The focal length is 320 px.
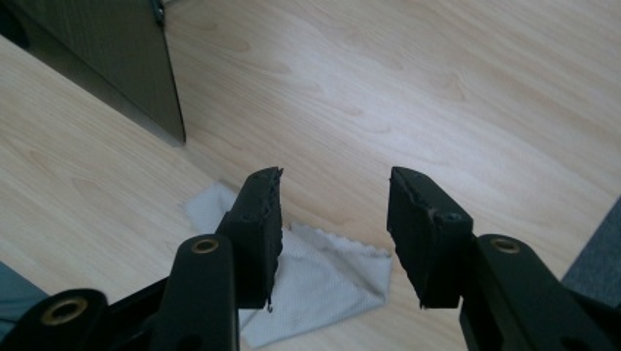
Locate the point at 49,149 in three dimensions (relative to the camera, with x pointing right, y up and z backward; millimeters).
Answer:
(-290, 30, -352)

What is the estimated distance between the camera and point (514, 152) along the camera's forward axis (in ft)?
1.001

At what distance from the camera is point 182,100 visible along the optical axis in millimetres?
336

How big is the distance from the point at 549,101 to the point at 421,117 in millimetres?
121

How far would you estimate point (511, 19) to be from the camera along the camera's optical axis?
30.4 centimetres

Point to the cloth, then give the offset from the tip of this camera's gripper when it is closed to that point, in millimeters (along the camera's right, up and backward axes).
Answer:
(322, 275), offset (5, -93, -210)

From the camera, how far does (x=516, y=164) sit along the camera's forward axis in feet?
1.001

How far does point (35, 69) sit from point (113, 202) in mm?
174

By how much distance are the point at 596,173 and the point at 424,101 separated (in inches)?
6.88

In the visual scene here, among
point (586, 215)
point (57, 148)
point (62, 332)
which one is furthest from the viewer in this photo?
point (57, 148)

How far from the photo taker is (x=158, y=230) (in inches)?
13.43

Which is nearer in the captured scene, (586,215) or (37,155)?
(586,215)

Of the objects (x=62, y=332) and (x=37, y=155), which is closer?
(x=62, y=332)

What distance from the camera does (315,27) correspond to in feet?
1.055

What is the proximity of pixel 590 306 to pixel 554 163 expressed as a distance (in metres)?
0.303

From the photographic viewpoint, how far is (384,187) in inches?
12.48

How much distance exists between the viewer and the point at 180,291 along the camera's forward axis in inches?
2.28

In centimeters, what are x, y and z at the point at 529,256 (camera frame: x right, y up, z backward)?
(4.7, -1.7, -6.7)
